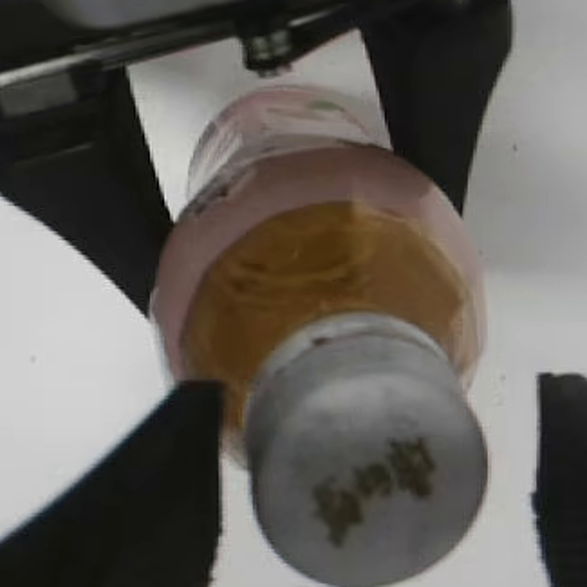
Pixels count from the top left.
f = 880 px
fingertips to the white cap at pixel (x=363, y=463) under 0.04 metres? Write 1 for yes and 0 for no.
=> 1
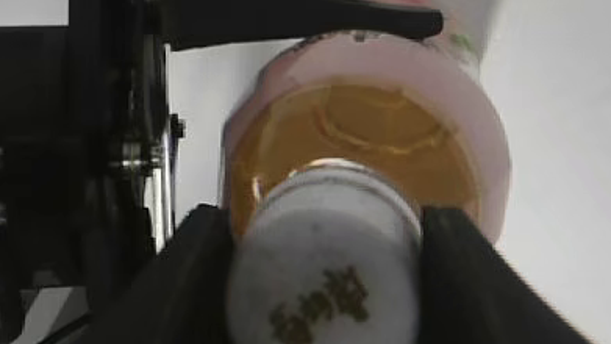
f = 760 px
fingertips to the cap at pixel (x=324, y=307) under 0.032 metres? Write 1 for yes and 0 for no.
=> 1
